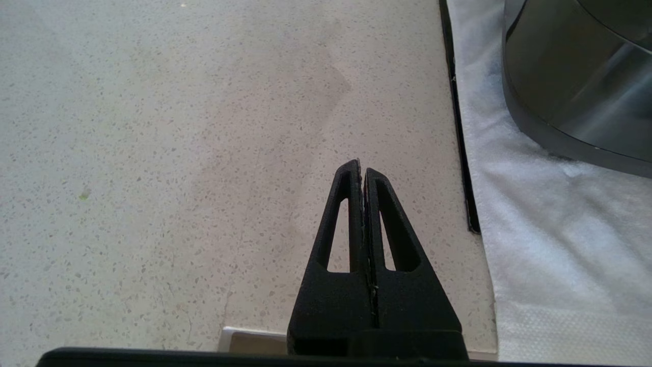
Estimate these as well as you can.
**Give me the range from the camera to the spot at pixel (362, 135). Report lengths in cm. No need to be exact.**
It's roughly 36cm from the lens.

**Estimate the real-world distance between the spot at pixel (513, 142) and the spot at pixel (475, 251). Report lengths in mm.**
approx 131mm

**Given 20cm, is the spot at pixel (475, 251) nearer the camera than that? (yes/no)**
No.

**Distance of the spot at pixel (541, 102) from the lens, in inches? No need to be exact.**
That's 11in.

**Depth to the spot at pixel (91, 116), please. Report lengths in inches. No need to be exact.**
Looks like 14in.

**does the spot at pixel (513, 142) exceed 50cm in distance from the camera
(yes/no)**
No.

